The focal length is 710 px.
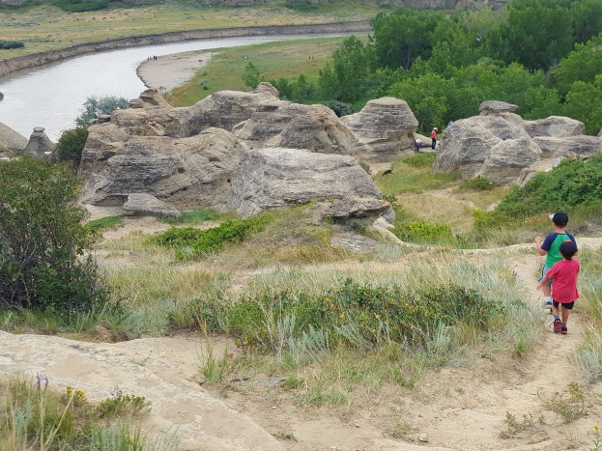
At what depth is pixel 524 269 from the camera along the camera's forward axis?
12.7 m

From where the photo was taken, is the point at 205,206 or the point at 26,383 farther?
the point at 205,206

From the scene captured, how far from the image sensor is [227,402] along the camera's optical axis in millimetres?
6936

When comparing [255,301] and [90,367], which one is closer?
[90,367]

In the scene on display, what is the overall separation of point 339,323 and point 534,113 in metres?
40.9

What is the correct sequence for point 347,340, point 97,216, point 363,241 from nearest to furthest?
point 347,340
point 363,241
point 97,216

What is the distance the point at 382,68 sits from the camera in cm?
6596

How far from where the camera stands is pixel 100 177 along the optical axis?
2721cm

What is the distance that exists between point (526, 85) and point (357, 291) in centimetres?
4447

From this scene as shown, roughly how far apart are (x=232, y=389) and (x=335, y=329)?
1.66 metres

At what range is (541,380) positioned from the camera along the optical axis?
7561 millimetres

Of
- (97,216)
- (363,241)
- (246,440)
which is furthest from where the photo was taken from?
(97,216)

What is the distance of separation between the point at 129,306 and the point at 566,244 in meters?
6.21

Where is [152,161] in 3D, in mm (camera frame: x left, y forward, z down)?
(5500, 26637, -2360)

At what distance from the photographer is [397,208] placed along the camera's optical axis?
24537 mm

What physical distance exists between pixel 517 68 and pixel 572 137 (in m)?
24.2

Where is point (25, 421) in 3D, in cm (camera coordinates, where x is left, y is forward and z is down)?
(198, 521, 141)

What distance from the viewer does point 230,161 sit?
28.4 metres

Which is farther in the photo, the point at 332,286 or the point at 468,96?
the point at 468,96

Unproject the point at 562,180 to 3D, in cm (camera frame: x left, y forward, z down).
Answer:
(-793, 2137, -138)

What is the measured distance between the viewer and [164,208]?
24952 millimetres

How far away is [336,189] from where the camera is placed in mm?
21943

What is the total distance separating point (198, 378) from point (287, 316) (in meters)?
1.59
